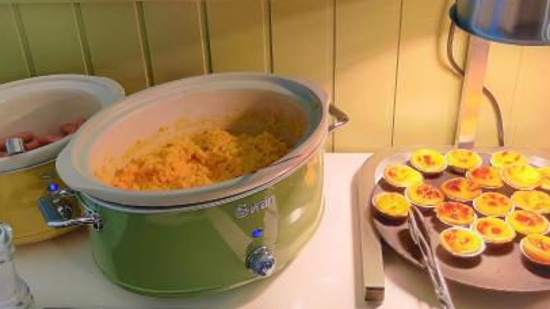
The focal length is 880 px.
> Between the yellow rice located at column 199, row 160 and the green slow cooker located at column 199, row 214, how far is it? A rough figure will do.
0.2 m or so.
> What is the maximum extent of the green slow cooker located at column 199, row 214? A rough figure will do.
I make the green slow cooker located at column 199, row 214 about 0.4 m.
